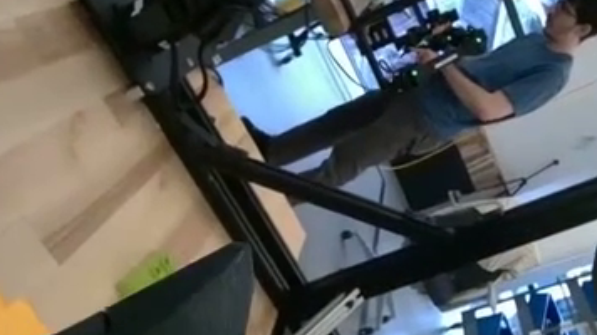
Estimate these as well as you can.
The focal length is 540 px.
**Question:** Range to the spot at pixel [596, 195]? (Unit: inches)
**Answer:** The camera is 21.3in from the spot at pixel [596, 195].

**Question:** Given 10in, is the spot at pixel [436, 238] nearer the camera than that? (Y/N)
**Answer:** N

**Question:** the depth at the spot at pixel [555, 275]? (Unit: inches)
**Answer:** It's roughly 170.3in from the lens.

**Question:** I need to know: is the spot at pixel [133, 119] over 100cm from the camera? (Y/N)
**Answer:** N

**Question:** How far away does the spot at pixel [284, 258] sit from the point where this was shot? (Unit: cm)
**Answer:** Estimated at 70.4cm.

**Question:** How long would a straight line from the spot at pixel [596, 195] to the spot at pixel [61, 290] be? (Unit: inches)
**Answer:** I'd say 19.9in.

